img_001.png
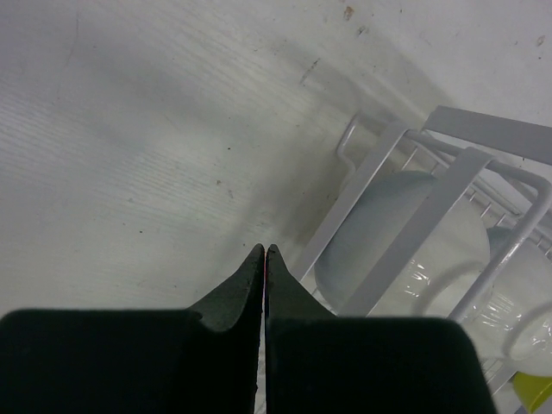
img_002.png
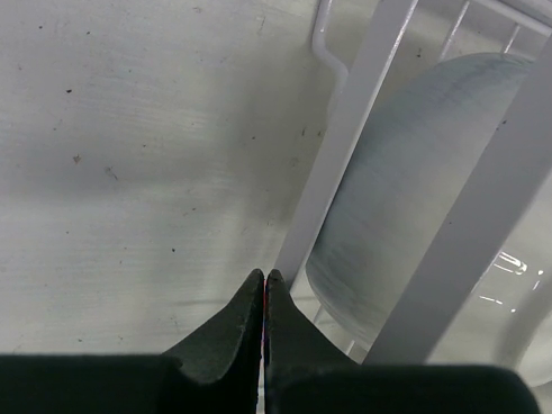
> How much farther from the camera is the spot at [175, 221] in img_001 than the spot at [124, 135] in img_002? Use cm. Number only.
7.4
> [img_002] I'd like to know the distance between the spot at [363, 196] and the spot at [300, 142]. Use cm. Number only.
5.7
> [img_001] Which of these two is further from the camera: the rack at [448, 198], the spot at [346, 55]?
spot at [346, 55]
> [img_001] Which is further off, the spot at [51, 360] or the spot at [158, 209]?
spot at [158, 209]
